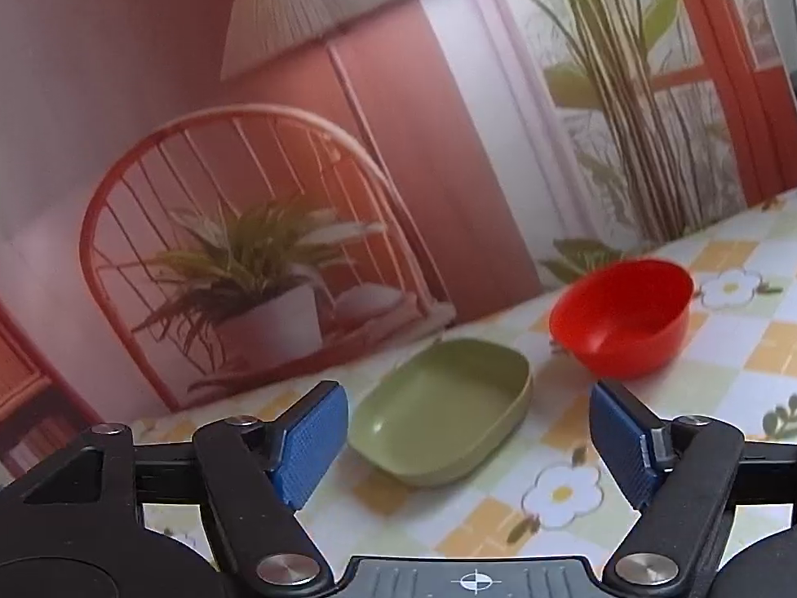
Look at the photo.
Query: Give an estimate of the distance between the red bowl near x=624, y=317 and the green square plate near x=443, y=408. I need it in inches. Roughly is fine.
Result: 7 inches.
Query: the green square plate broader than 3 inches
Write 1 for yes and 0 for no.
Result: 1
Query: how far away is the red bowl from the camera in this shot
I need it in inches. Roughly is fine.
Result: 20 inches.
